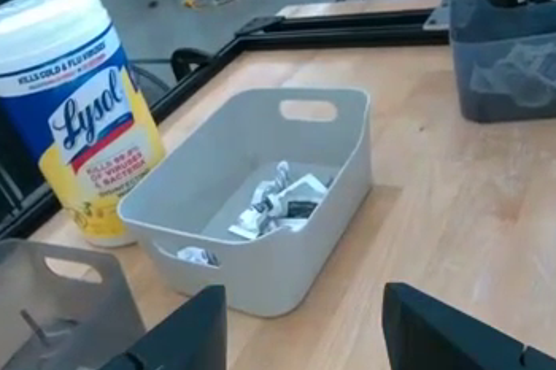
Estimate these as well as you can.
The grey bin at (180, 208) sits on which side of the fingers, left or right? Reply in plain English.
I'd say left.
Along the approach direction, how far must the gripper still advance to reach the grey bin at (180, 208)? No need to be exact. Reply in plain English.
Still 315 millimeters.
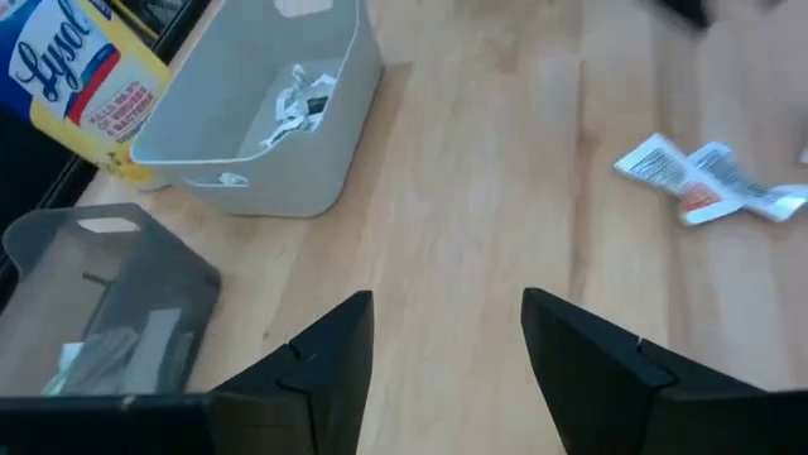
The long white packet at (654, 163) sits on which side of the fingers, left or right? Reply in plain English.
I'd say right.
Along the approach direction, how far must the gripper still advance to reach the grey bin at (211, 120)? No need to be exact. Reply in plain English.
Still 265 millimeters.
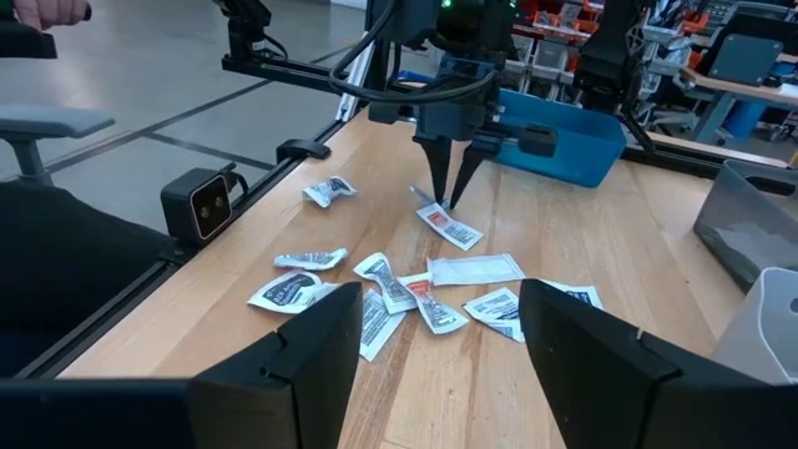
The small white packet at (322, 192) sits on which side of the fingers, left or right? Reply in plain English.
I'd say left.
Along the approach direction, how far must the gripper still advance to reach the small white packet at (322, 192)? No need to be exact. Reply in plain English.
Still 295 millimeters.
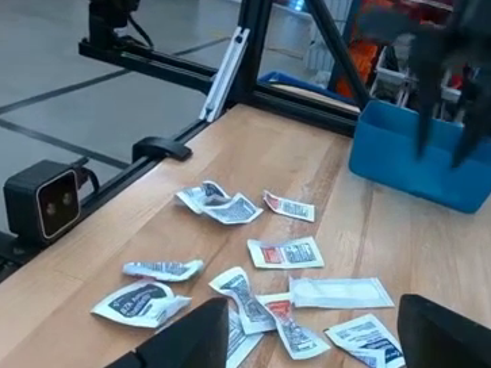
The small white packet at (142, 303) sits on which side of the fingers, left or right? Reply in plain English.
I'd say left.
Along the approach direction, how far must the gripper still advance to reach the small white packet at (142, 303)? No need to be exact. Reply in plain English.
Still 162 millimeters.
